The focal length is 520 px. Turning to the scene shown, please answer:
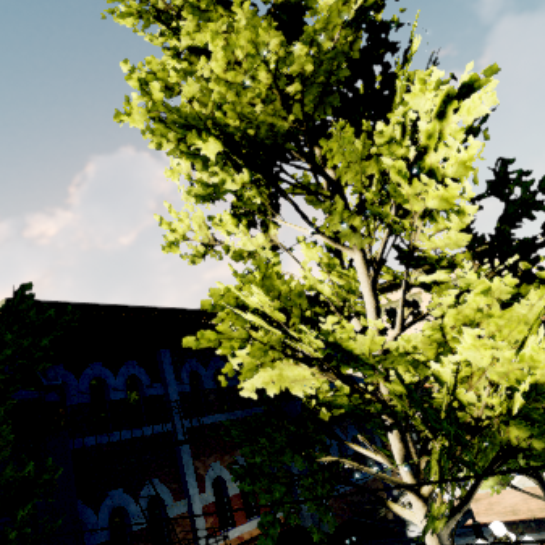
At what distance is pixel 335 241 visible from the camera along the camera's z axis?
10446 millimetres

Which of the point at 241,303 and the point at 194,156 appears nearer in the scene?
the point at 241,303

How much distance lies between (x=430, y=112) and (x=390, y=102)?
249 centimetres

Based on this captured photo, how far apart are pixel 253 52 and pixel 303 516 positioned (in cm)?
1160

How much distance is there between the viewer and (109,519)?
389 inches

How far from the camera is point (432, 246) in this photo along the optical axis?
8277 millimetres

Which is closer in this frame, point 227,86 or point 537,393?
point 537,393

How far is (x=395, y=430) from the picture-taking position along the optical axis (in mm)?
9747

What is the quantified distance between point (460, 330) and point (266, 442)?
328 centimetres

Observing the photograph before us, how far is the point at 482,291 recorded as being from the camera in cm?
799

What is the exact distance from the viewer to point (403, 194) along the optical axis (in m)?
7.80

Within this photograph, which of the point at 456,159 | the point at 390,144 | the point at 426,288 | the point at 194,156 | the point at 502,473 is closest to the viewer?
the point at 502,473

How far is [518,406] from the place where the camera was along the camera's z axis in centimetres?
758

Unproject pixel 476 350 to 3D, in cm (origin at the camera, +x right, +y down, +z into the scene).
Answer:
(272, 103, 773)

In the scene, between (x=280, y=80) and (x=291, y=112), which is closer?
(x=280, y=80)

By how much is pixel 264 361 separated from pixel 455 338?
3.09 metres

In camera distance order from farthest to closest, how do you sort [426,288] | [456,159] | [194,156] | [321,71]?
1. [426,288]
2. [194,156]
3. [321,71]
4. [456,159]

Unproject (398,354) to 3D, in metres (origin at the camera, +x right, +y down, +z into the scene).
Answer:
(1.86, 1.23, 8.47)

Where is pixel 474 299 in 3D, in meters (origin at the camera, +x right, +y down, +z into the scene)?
(2.82, 0.35, 8.04)

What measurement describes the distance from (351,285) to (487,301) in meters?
3.85

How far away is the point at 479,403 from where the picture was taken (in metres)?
8.86

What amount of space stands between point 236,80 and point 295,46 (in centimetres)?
133

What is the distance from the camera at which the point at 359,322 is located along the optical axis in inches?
489
